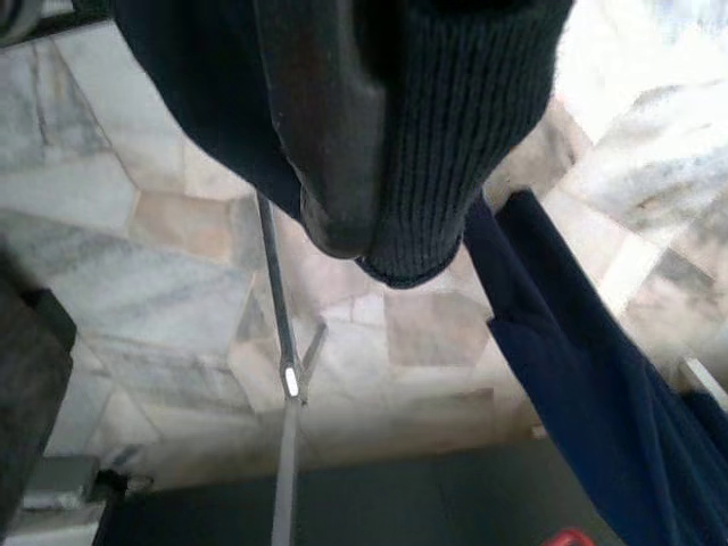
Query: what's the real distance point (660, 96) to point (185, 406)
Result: 48.3 inches
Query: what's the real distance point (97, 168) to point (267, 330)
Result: 18.2 inches
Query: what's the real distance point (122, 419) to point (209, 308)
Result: 18.6 inches
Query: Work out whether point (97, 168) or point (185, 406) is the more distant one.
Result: Point (185, 406)
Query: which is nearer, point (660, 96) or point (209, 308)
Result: Point (660, 96)
